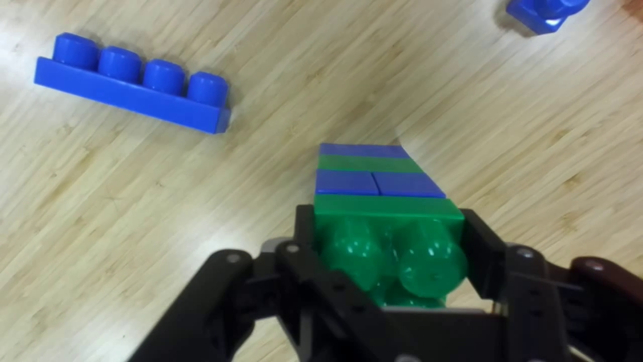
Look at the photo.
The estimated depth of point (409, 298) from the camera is 15.1 centimeters.
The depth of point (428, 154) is 29.2 centimeters.
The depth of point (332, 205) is 15.7 centimeters.
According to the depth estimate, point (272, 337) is 34.2 centimeters from the camera.
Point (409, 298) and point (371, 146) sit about 15.0 centimeters from each other.
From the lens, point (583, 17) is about 25.9 centimeters away.
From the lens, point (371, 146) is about 28.1 centimeters away.
